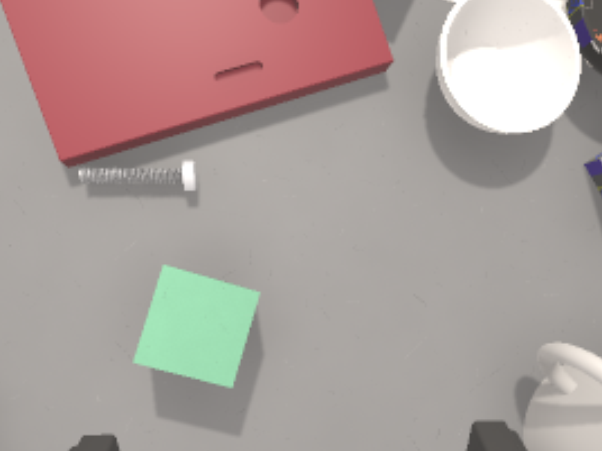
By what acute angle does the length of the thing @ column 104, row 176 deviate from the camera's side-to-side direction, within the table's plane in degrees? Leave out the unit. 2
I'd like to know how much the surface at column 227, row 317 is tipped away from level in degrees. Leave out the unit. 0
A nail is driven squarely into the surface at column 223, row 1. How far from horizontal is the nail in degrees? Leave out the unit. 90
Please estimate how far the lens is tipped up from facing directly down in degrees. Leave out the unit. 11
